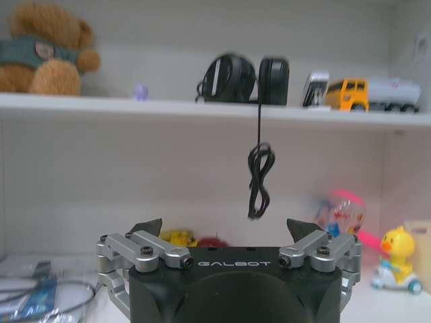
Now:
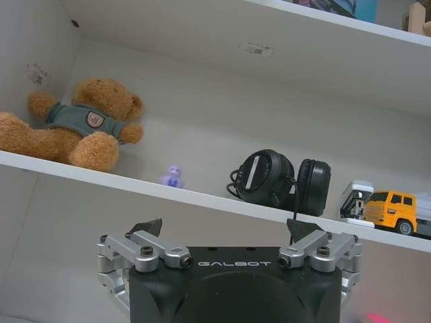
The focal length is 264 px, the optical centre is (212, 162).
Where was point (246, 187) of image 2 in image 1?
[212, 93]
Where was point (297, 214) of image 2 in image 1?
[262, 106]
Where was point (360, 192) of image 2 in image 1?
[318, 84]
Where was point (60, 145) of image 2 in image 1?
[15, 84]
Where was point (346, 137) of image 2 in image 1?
[304, 36]
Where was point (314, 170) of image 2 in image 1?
[273, 67]
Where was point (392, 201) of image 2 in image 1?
[347, 89]
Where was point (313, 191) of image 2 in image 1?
[274, 85]
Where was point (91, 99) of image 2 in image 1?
[32, 27]
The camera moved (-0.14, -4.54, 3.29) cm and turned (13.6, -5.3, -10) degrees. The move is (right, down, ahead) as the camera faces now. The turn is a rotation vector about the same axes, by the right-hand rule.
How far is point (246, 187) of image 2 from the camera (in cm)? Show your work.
Match in image 1: (212, 93)
Lens distortion: small
Without the rotation = (212, 93) rotated by (-13.6, 5.3, 10) degrees = (242, 160)
Shift in y = 160 − 187 = -27 px
Pixels from centre = 160 − 162 = -2 px
Depth = (focal length × move down − pixels from centre × move ahead) / shift = (264 × (-4.54) − (-2) × 3.29) / (-27) = (-1198.56 − (-6.58)) / (-27) = -1191.98 / (-27) = 44.1 cm
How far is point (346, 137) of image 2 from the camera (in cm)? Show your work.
Match in image 1: (304, 36)
Lens distortion: small
Without the rotation = (304, 36) rotated by (-13.6, 5.3, 10) degrees = (339, 121)
Shift in y = 121 − 137 = -16 px
Pixels from centre = 121 − 162 = -41 px
Depth = (focal length × move down − pixels from centre × move ahead) / shift = (264 × (-4.54) − (-41) × 3.29) / (-16) = (-1198.56 − (-134.89)) / (-16) = -1063.67 / (-16) = 66.5 cm
